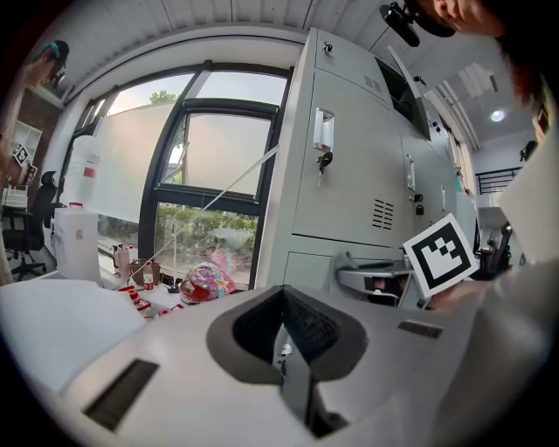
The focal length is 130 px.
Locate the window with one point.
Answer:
(209, 174)

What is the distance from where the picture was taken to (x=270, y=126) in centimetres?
94.7

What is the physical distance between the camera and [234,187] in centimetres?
90.9

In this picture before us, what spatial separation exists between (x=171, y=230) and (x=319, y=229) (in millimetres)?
1181

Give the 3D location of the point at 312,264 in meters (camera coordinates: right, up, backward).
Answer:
(0.056, -0.076, -0.227)

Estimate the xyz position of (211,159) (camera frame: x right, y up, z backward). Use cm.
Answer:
(-55.8, 51.6, -93.3)

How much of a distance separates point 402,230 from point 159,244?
58.64 inches

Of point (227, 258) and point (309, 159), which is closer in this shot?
point (309, 159)

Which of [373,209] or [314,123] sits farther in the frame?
[373,209]

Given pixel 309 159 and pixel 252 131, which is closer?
pixel 309 159

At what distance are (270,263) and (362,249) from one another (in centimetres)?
19.0

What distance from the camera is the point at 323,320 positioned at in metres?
0.061

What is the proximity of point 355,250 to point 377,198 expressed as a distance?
12.5cm

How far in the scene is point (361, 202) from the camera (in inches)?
9.51

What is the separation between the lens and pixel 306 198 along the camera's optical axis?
0.731 feet

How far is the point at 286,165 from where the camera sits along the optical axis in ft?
0.710

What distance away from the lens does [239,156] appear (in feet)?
3.143

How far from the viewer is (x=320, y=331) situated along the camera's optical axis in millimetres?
62
